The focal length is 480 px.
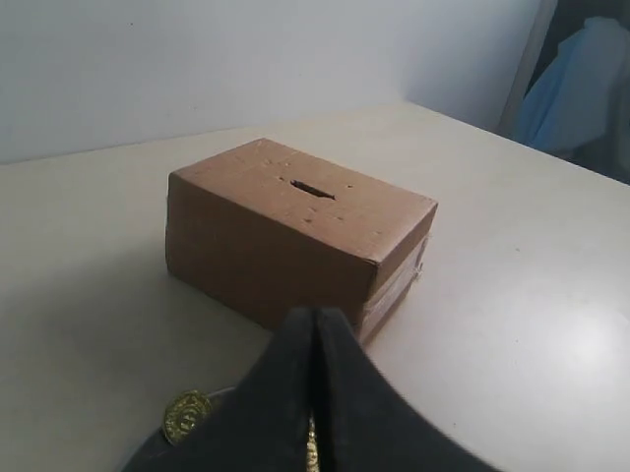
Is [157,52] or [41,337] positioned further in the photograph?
[157,52]

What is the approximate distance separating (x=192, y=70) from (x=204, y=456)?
711mm

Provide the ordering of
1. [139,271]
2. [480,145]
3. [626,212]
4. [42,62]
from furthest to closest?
[480,145]
[626,212]
[42,62]
[139,271]

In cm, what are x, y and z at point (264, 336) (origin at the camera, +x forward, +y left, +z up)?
(40.2, 4.1, -10.2)

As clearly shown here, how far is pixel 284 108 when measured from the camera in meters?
0.874

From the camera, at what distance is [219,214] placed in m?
0.388

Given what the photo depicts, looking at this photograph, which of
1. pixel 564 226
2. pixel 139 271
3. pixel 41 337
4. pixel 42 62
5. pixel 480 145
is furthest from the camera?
pixel 480 145

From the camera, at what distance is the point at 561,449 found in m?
0.347

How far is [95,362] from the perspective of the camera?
0.356m

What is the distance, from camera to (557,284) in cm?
53.2

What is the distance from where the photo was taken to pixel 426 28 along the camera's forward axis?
41.23 inches

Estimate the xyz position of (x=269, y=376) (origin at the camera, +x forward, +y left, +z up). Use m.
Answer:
(0.084, 0.008, -0.028)

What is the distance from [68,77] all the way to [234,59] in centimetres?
24.5

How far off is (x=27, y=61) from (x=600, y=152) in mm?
1529

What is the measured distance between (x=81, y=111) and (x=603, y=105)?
1.422 meters

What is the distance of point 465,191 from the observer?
2.353 ft

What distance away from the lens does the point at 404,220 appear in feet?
1.276

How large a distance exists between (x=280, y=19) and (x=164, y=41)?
7.90 inches

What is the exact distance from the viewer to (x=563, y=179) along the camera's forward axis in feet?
2.659

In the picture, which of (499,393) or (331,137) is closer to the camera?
(499,393)

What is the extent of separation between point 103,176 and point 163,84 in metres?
0.170

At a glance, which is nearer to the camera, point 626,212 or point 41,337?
point 41,337

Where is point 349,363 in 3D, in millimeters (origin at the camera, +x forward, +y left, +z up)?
(88, -7, -27)
